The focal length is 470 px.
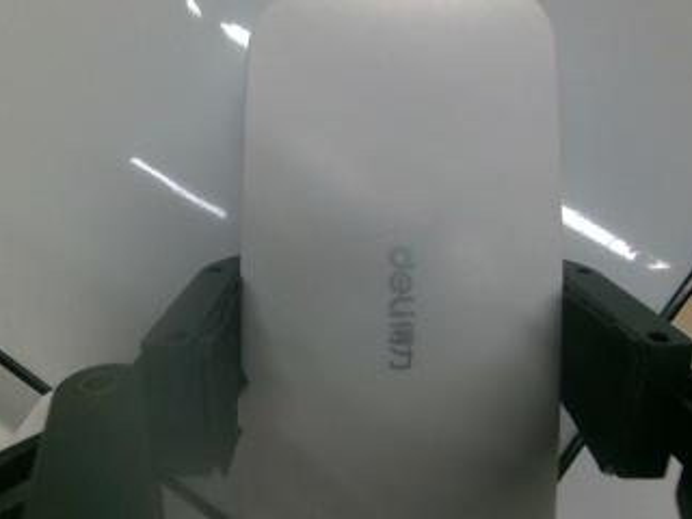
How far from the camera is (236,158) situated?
124 mm

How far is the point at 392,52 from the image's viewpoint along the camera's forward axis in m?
0.092

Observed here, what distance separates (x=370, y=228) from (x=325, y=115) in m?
0.024

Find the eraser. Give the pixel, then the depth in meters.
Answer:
[394,269], 0.087 meters

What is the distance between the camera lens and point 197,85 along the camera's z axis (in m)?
0.125

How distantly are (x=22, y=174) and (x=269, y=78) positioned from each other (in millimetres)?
79

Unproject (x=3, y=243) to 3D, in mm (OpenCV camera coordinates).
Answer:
(-91, -4, 124)

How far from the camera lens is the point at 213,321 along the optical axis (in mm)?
76

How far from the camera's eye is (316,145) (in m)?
0.090

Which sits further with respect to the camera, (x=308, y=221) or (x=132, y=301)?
(x=132, y=301)

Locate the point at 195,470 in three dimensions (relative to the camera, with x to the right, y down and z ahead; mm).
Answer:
(-23, 33, 73)

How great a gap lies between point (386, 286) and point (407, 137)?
2.9 centimetres

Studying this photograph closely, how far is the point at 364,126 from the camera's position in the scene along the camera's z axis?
0.090 meters

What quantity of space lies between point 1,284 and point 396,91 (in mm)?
113

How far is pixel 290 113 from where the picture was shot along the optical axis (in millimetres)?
91

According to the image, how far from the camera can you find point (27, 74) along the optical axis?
12.6 centimetres
